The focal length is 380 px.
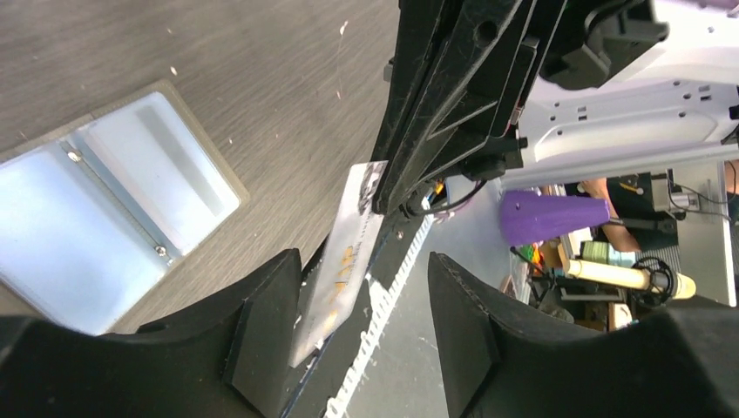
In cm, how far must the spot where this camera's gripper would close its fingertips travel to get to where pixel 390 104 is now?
6.3

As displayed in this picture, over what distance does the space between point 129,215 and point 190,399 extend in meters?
0.203

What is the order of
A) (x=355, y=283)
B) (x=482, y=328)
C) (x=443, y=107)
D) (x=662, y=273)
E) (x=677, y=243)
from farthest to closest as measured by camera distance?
(x=677, y=243), (x=662, y=273), (x=355, y=283), (x=443, y=107), (x=482, y=328)

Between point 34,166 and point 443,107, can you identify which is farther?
point 34,166

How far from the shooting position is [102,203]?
213 millimetres

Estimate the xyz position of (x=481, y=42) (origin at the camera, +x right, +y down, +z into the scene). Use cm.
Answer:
(4.3, -6.5, 14.4)

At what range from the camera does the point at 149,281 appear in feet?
0.747

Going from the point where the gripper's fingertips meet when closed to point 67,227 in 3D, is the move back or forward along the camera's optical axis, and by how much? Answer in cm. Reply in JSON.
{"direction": "forward", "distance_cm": 4.9}

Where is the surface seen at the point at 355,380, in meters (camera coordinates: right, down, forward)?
(-0.014, 0.175, 0.384)

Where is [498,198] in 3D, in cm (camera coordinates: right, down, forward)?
(29.1, -2.7, 84.4)

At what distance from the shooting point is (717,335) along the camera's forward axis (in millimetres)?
33

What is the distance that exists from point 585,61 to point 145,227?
11.79 inches

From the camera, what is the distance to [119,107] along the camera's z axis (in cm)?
23.2

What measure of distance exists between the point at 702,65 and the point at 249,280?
1.192ft

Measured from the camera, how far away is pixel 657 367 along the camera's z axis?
3.6 centimetres

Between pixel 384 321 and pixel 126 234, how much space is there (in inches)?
11.54

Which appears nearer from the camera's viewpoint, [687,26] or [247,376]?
[247,376]

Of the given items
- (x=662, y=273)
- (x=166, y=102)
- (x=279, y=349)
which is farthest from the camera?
(x=662, y=273)

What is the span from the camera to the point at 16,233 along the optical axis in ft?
0.594

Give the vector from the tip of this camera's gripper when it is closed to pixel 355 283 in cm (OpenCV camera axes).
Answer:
(-0.3, 1.6, 2.6)

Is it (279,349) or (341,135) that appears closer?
(279,349)

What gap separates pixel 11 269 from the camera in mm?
178

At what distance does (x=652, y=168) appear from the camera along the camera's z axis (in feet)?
2.240

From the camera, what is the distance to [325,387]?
13.71 inches

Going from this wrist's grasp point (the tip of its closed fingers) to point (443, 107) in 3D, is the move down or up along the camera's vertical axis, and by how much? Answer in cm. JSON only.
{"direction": "up", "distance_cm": 5.9}

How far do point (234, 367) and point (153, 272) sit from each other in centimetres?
18.7

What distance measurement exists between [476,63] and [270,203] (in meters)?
0.227
